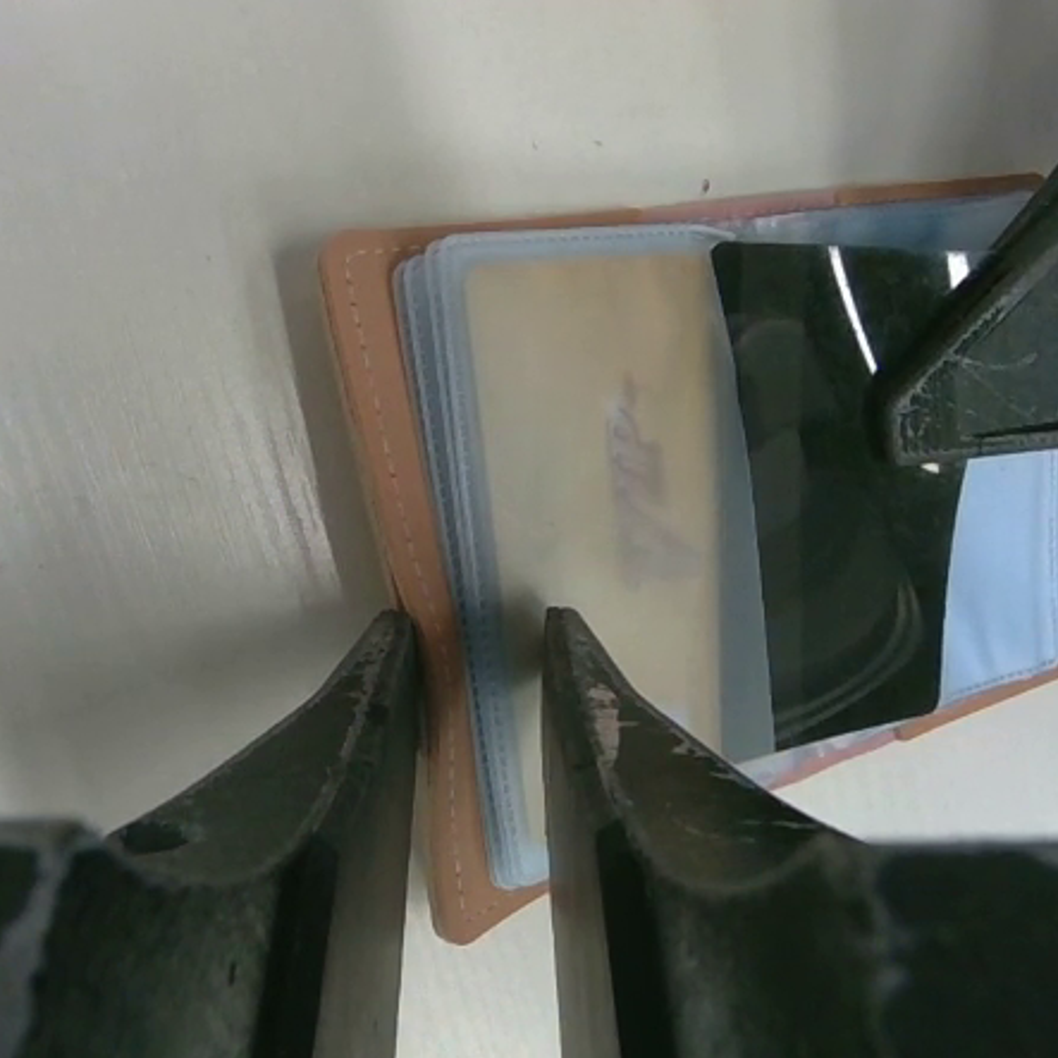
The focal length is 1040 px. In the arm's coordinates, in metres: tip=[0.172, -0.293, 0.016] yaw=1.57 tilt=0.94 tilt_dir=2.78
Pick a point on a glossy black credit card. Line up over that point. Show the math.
Glossy black credit card: pixel (837, 505)
Going straight down, the gripper lands at: (478, 636)
Gap right in the picture ≈ 0.068 m
Gap up in the picture ≈ 0.018 m
Picture right, in the arm's axes = (cos(yaw), sin(yaw)) = (cos(1.57), sin(1.57)) = (0.001, 1.000)
Picture up, in the arm's axes = (-sin(yaw), cos(yaw)) = (-1.000, 0.001)
Move = gap right × picture right + gap up × picture up = 0.068 × (0.001, 1.000) + 0.018 × (-1.000, 0.001) = (-0.018, 0.068) m
New position = tip + move = (0.172, -0.293) + (-0.018, 0.068) = (0.154, -0.225) m
Distance to move = √((-0.018)² + 0.068²) = 0.070 m
Already lined up (within 0.02 m)? 0.070 ≥ 0.02, so no
